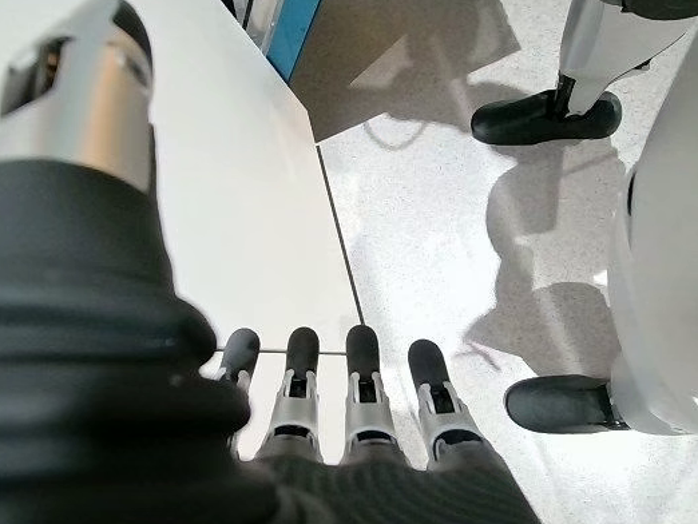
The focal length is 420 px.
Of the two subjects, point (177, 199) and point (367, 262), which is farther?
point (367, 262)

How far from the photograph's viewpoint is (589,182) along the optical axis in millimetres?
543

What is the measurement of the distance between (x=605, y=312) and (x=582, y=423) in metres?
0.125

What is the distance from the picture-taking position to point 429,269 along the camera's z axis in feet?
1.826

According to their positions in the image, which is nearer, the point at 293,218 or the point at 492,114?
the point at 293,218

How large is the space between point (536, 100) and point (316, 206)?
0.311m

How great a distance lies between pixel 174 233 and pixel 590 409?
0.458 m

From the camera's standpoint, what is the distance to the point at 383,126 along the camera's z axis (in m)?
0.632

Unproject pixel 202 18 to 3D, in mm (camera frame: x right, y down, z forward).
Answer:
(-133, -219, 371)

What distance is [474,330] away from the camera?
0.525 metres

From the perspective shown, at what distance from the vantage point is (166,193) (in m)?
0.240

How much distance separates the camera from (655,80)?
55.9cm

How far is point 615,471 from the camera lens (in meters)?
0.459

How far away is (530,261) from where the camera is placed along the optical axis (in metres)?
0.533

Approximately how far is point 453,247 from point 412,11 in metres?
0.403

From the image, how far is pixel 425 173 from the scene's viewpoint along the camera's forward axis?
0.596 metres

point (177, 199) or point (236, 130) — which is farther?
point (236, 130)

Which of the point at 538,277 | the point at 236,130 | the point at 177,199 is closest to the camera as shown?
the point at 177,199

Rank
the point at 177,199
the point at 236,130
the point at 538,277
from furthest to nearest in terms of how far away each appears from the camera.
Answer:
the point at 538,277 > the point at 236,130 > the point at 177,199

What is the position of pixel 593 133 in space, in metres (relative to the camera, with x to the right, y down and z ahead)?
(0.300, -0.160, 0.549)

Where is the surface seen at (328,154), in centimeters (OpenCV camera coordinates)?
(-3.3, -16.4, 63.5)

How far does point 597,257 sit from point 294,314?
379 mm

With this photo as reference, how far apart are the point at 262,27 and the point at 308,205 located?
21.6cm
